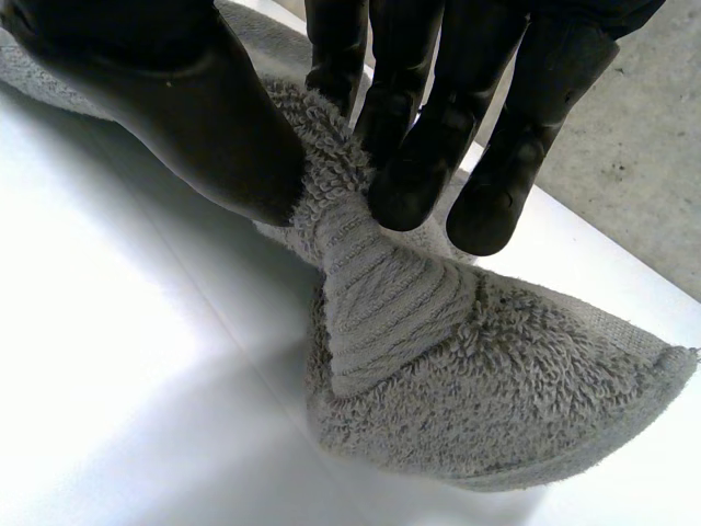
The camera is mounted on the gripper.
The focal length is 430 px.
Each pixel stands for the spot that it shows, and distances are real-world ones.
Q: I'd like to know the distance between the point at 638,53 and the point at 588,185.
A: 6.4 inches
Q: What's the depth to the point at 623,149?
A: 21.0 inches
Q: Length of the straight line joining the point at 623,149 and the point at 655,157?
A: 1.4 inches
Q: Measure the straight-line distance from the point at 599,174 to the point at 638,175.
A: 1.7 inches
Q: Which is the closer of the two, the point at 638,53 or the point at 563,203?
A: The point at 638,53
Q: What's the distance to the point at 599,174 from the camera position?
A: 21.9 inches
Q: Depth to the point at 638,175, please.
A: 20.8 inches
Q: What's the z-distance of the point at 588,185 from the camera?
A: 22.4 inches
